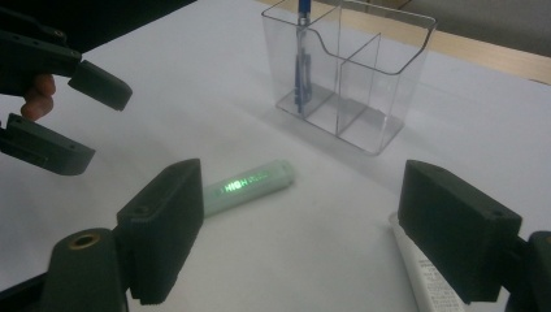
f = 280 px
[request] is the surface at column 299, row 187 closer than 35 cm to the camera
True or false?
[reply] true
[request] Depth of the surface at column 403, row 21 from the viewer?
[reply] roughly 22.1 cm
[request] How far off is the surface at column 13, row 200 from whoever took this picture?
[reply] roughly 26.6 cm
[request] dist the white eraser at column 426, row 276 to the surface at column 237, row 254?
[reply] roughly 12.6 cm
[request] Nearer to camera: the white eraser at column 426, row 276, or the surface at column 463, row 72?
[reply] the white eraser at column 426, row 276
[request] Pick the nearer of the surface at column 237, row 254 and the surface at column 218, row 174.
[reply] the surface at column 237, row 254
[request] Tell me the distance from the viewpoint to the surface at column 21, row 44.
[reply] roughly 18.1 cm
